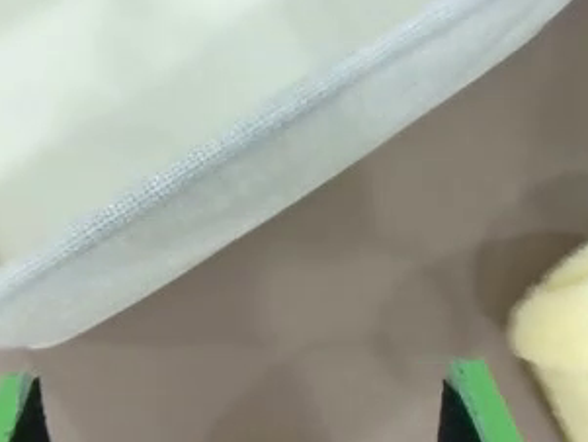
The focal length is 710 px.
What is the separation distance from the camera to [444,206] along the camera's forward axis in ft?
0.967

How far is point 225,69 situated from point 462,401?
202 millimetres

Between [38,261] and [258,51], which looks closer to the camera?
[38,261]

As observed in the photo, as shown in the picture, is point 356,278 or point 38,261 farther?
point 356,278

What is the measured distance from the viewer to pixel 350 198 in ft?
0.964

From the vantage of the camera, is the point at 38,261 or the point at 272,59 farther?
the point at 272,59

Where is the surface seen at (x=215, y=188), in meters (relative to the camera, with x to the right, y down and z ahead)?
(-0.019, -0.008, 0.176)

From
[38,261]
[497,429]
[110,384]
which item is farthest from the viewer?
[110,384]

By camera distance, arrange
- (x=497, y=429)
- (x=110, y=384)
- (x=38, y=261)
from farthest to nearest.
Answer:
(x=110, y=384) → (x=38, y=261) → (x=497, y=429)

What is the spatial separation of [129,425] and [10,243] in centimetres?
9.2

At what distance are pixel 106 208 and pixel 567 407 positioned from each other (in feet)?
0.613

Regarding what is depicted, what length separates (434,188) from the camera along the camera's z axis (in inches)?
11.62

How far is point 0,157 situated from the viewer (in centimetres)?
28.6

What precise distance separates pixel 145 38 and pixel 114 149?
0.050m

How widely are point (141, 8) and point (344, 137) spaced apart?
0.130m

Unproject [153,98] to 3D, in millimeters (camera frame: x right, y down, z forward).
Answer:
(-58, -51, 289)

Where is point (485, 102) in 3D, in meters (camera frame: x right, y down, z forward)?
(0.084, -0.051, 0.299)

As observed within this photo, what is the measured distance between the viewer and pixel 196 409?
0.284m

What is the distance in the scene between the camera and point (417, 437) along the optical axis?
11.28 inches

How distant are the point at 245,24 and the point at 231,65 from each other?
19 millimetres

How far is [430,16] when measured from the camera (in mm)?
159

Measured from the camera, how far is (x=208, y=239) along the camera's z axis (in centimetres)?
23.3

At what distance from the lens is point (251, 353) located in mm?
287
